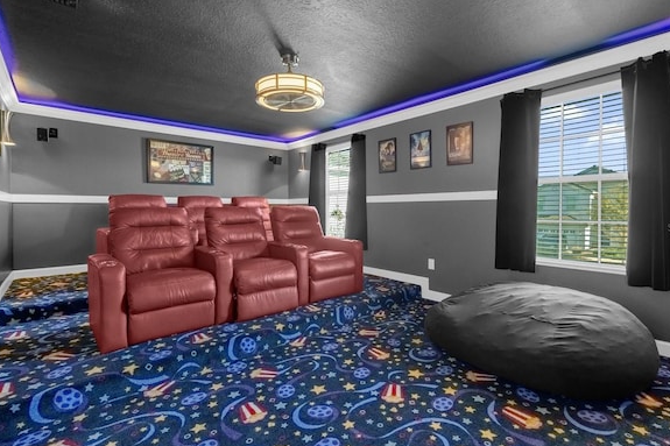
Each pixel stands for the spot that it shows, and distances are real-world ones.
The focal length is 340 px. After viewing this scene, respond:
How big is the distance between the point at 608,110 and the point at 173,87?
429 centimetres

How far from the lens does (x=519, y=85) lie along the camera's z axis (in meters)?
3.39

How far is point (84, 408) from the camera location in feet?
6.22

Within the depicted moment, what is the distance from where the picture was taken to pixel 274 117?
511cm

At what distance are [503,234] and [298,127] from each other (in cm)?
371

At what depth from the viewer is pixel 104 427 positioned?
175 cm

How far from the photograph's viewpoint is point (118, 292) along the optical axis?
2299 millimetres

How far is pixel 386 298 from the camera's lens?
12.3 feet

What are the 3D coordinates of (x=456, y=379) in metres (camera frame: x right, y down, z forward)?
(0.79, 1.02, 2.22)

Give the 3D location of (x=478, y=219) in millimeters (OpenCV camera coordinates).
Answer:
(1579, -37, 3749)

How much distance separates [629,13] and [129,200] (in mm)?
4682

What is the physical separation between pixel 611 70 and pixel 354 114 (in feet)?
9.61

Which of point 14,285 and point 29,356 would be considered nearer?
point 29,356

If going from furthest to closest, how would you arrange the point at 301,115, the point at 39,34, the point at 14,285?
1. the point at 301,115
2. the point at 14,285
3. the point at 39,34

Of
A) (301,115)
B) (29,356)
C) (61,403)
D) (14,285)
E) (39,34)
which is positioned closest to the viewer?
(61,403)

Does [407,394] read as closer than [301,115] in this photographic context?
Yes

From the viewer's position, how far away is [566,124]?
3175 millimetres

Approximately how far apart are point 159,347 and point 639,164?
12.5 ft

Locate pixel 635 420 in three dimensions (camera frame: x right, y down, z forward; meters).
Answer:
(1.59, 1.05, 1.77)

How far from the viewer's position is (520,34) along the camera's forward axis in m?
2.63

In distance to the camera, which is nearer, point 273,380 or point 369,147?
point 273,380

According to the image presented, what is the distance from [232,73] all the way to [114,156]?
9.04 feet

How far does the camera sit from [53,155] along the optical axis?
4.61 meters
